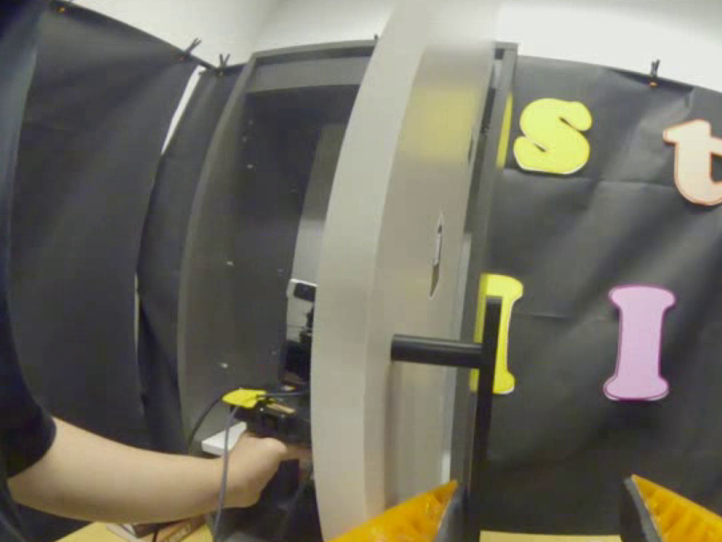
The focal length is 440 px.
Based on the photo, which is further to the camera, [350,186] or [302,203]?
[302,203]

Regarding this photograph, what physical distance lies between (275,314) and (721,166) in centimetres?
101.7

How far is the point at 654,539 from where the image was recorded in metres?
0.069

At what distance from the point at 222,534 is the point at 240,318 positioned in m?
0.377

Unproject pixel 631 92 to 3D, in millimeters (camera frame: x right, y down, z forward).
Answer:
(594, -526, 816)

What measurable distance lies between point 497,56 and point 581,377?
730mm

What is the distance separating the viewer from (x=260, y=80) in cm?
53.0

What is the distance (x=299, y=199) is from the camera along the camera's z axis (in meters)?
0.766

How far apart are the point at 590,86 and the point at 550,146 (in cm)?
22.3

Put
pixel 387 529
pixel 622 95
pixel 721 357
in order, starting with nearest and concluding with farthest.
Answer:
1. pixel 387 529
2. pixel 721 357
3. pixel 622 95

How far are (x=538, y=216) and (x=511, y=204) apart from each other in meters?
0.067

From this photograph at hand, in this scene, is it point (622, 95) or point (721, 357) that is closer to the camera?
point (721, 357)

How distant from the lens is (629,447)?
28.79 inches

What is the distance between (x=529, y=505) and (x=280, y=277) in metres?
0.789

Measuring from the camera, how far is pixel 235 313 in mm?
633

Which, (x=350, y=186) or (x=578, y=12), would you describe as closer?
(x=350, y=186)

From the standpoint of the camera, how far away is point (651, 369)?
72.9 centimetres

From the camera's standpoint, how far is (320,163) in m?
0.791

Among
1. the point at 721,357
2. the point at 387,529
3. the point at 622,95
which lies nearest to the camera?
the point at 387,529

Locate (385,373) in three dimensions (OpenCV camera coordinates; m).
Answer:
(0.006, 0.033, 0.122)

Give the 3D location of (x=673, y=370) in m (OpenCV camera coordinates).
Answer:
(0.651, 0.238, 0.711)

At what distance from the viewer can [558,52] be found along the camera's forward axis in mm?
925

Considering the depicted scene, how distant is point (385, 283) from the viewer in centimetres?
11.5
